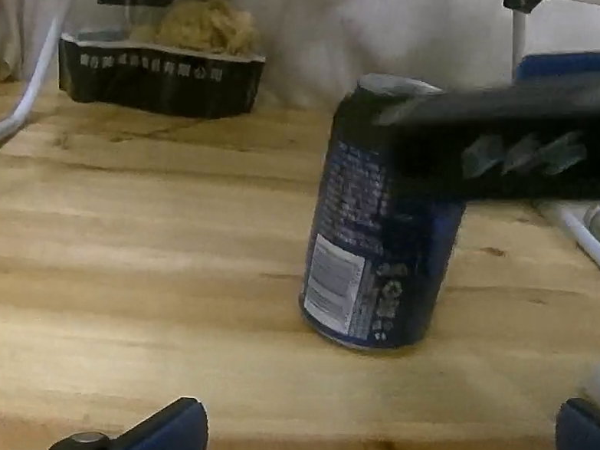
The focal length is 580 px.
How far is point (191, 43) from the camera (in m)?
0.517
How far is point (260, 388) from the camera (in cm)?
21.6
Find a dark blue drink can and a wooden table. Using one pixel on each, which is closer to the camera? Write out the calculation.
Dark blue drink can: at (375, 270), depth ~ 23.3 cm
Wooden table: at (76, 247), depth ~ 27.4 cm
Depths: 23.3 < 27.4
Closer to the camera: dark blue drink can
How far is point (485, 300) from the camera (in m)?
0.326
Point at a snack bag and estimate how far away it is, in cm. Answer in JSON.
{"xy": [168, 55], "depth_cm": 51.2}
